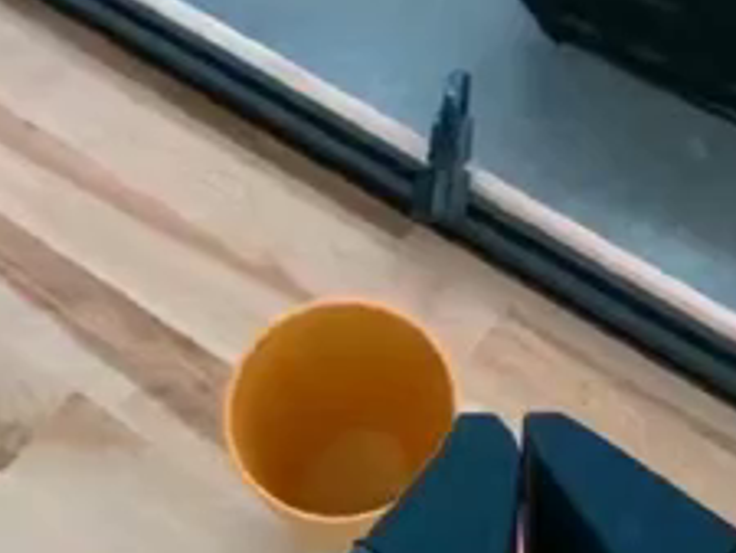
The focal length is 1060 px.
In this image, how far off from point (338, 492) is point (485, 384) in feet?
0.28

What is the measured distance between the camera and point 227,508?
1.467ft

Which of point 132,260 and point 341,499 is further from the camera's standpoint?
point 132,260

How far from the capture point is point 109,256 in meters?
0.50

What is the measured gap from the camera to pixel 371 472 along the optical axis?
425mm

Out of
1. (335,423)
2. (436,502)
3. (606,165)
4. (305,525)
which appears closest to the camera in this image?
(436,502)

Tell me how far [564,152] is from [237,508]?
41.93 inches

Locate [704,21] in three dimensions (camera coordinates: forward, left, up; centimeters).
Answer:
(132.0, -42.7, 32.2)

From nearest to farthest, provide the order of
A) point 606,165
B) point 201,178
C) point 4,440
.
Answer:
point 4,440, point 201,178, point 606,165

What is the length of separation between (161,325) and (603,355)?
0.648 ft

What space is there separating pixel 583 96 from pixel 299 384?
3.805 ft

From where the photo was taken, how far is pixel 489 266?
48.9 centimetres

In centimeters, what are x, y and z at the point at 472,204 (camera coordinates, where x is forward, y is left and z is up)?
(48.9, -4.9, 3.3)

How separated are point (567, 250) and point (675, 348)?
0.07m

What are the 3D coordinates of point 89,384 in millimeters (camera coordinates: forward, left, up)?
(476, 120, -47)

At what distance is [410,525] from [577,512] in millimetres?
13

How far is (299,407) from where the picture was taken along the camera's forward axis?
400 millimetres

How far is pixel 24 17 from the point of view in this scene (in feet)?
1.87

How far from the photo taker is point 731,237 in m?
1.36

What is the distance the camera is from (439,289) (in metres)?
0.49

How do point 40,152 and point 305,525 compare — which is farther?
point 40,152

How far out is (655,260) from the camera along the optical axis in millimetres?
1349

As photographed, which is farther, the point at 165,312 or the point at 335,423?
the point at 165,312
